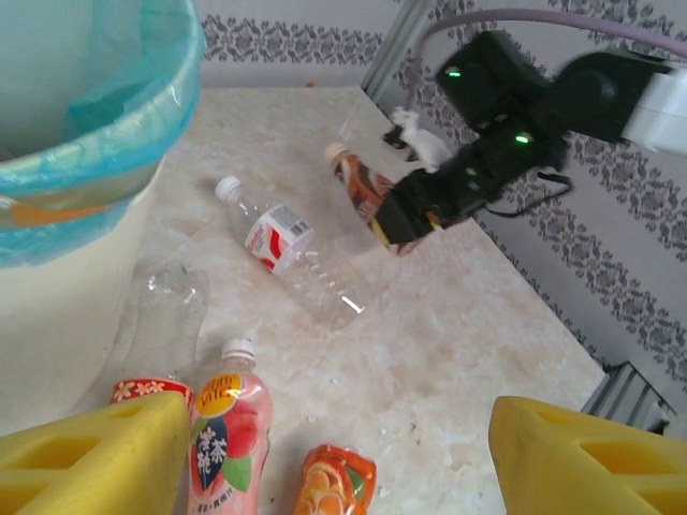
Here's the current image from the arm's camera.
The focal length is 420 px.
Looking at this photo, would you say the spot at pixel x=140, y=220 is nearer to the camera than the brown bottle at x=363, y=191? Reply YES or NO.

YES

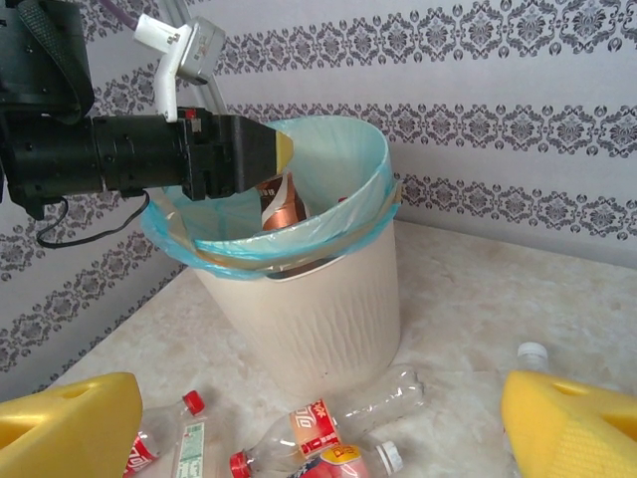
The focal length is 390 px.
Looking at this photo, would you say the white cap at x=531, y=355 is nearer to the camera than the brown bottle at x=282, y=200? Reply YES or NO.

NO

